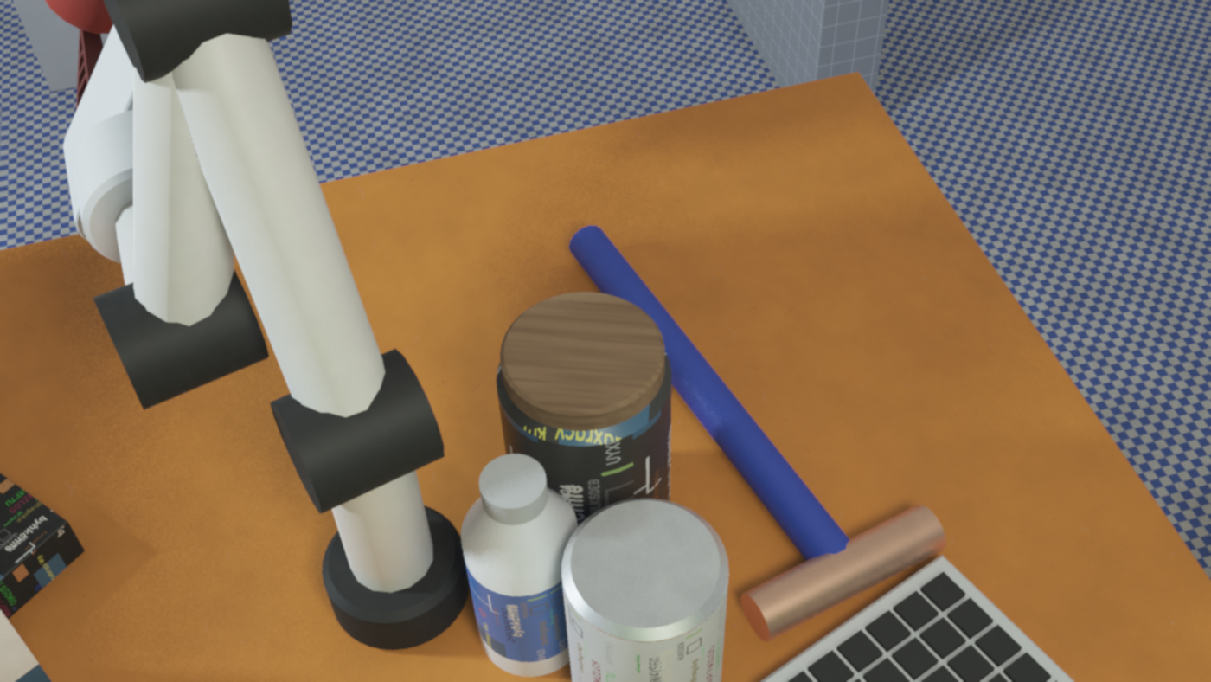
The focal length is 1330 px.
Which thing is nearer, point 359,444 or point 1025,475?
point 359,444

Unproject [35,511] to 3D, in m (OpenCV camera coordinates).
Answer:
(-0.305, 0.091, 0.713)

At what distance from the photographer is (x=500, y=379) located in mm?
643

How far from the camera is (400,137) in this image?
7.008ft

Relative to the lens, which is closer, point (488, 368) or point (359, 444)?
point (359, 444)

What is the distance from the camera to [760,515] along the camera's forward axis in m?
0.734

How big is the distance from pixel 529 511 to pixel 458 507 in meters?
0.162

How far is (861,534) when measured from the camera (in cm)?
69.8

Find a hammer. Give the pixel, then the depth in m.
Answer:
(769,475), 0.721 m

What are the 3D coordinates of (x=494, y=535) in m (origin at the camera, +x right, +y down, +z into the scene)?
(-0.050, 0.088, 0.601)

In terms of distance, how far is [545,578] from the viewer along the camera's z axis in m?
0.610

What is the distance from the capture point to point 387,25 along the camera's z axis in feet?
7.684

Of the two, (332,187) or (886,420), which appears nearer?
(886,420)

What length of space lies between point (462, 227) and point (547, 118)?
4.246 ft

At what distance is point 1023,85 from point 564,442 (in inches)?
69.83

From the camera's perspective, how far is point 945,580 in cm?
68.3

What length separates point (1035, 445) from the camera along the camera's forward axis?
76.0 cm

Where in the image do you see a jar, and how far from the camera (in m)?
(589,399), 0.610 m

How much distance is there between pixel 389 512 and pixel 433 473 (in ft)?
0.455
